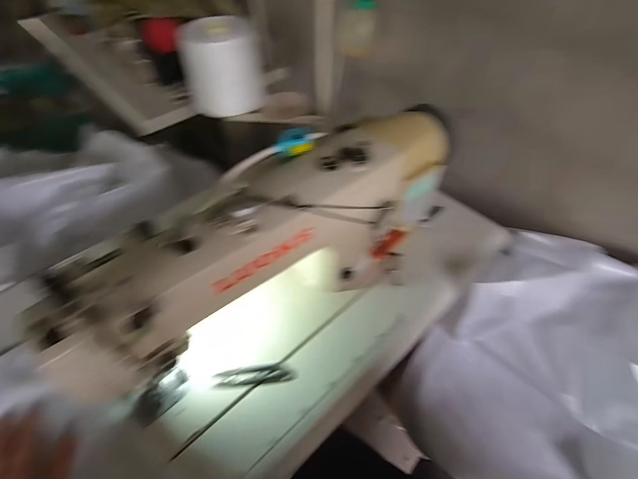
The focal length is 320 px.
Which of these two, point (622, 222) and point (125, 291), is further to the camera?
point (622, 222)

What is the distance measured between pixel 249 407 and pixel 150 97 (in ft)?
3.305

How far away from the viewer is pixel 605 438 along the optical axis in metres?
0.533

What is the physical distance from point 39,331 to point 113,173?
74.4 centimetres

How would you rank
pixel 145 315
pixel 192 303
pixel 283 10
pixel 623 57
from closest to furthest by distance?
pixel 145 315 < pixel 192 303 < pixel 623 57 < pixel 283 10

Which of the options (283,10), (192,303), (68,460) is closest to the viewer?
(192,303)

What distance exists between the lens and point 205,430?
0.417m

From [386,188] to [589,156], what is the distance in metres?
0.467

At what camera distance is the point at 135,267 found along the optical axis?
31.2 cm

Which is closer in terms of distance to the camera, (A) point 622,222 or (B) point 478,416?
(B) point 478,416

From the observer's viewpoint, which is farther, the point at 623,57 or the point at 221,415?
the point at 623,57

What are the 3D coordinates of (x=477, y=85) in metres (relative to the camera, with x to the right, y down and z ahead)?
(0.389, -0.379, 0.798)

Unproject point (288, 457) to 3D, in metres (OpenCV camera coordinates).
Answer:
(-0.039, 0.274, 0.408)

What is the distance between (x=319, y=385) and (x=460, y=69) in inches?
31.72

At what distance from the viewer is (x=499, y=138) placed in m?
0.779

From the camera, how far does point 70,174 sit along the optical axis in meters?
0.847

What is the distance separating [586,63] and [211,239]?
778 millimetres

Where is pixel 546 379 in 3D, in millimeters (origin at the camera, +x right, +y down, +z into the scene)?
(424, 262, 605)

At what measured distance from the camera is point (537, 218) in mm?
716

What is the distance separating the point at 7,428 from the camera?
15.93 inches

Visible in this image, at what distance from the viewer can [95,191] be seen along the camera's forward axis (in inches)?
33.46

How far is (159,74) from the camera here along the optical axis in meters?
1.079

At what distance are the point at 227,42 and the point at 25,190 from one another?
617mm
